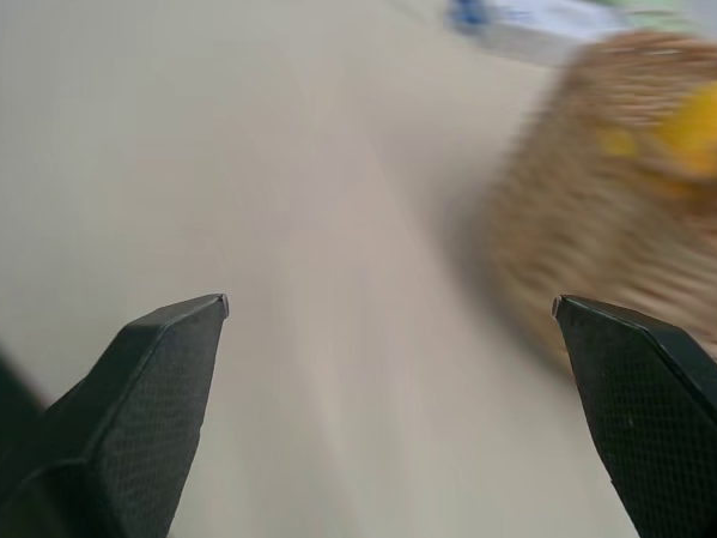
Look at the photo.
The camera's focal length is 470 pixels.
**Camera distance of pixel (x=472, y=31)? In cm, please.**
45.5

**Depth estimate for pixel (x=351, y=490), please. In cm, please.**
17.9

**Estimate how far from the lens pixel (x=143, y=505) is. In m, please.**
0.064

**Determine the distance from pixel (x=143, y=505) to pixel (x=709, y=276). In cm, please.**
18.9

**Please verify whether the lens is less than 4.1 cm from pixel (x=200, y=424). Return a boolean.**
false

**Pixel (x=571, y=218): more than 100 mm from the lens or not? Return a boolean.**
true

